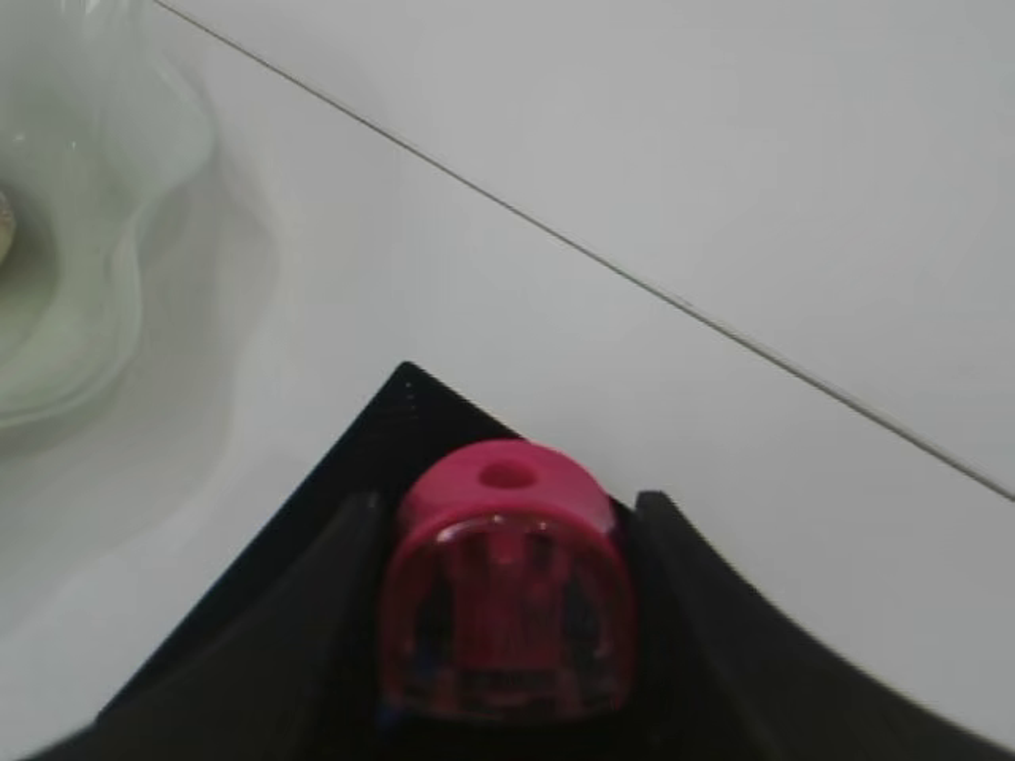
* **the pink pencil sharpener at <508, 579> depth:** 9.9 cm.
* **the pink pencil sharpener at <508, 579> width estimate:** 3.2 cm.
